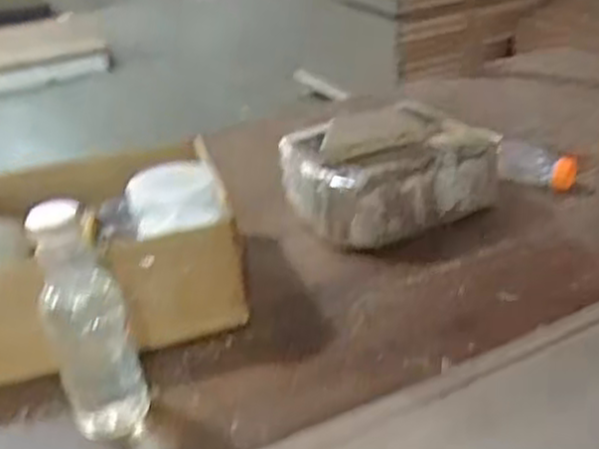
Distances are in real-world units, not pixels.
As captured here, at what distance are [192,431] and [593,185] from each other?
24.35 inches

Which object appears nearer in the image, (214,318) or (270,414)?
(270,414)

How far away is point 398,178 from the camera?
0.898 m

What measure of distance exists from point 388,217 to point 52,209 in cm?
40.7

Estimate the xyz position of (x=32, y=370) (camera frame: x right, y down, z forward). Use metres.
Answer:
(-0.258, 0.142, 0.775)

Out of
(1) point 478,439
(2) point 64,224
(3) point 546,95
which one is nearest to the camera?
(1) point 478,439

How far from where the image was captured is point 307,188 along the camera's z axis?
93.2cm

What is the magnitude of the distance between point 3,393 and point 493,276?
51.1 centimetres

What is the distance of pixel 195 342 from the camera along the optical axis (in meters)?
0.805

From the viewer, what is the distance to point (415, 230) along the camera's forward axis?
91.6 centimetres

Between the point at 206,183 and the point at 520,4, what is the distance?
218.6cm

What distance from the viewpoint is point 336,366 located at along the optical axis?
2.472 ft

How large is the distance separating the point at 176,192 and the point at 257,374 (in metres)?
0.198

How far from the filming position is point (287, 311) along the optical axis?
0.841 meters

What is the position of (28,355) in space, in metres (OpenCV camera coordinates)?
(-0.260, 0.127, 0.771)

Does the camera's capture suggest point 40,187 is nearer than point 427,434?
No

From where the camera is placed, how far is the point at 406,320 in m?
0.784

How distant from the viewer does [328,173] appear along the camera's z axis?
90.2 centimetres

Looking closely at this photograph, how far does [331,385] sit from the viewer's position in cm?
73.2

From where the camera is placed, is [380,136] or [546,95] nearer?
[380,136]

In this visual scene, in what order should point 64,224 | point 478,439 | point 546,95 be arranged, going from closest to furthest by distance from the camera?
point 478,439 < point 64,224 < point 546,95

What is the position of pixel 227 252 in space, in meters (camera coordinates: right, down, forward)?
(-0.069, 0.028, 0.766)

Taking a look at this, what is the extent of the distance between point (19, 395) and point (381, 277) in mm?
391
